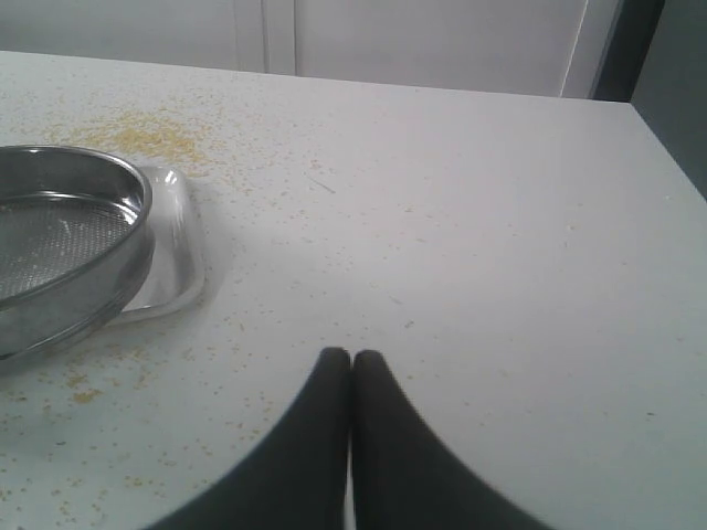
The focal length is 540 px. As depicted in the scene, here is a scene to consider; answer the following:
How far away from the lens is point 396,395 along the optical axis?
93 mm

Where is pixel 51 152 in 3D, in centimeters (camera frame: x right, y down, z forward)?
(-21.6, -6.4, 39.5)

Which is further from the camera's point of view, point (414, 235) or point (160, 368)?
point (414, 235)

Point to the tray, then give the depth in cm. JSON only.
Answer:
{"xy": [179, 246], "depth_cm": 40.9}

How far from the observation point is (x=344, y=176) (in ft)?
1.67

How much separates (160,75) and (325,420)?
68.8cm

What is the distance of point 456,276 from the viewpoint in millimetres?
399

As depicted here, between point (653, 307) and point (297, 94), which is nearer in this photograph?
point (653, 307)

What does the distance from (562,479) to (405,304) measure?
0.466ft

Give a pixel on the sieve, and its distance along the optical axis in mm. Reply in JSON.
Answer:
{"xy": [123, 199], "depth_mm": 407}

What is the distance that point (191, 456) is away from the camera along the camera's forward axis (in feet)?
0.92

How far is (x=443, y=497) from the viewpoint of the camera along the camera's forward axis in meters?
0.07

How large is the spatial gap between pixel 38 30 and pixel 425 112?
2.701ft

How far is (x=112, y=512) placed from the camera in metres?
0.26

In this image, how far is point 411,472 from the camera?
72 millimetres

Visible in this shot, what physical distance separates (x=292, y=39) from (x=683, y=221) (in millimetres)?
755

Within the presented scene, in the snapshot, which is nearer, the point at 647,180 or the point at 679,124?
the point at 647,180

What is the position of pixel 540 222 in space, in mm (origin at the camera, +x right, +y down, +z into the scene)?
(159, -16, 459)

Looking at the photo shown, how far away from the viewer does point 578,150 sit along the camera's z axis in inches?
22.32
